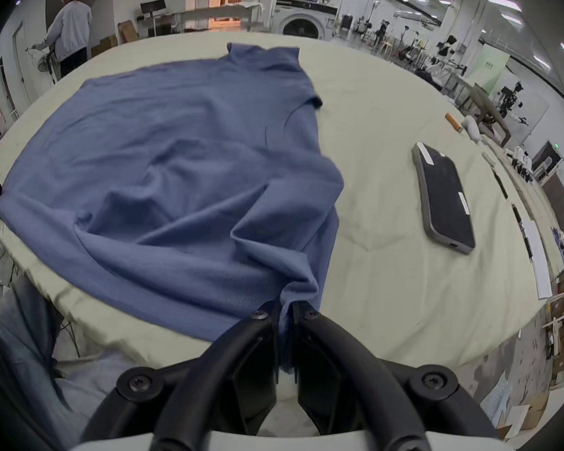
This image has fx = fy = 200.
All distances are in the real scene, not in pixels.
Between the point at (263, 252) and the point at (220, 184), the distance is 3.0 in.
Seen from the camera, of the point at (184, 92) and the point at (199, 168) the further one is the point at (184, 92).
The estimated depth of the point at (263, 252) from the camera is 4.6 in.
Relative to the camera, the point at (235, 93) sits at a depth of 9.9 in.
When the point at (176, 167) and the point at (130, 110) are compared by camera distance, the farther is the point at (130, 110).
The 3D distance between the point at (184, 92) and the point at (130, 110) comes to 3.7 in.
